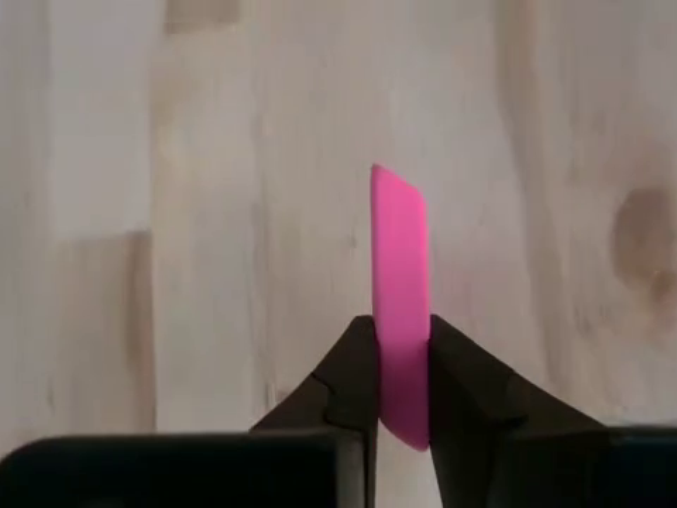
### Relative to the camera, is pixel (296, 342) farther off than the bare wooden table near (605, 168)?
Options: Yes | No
Yes

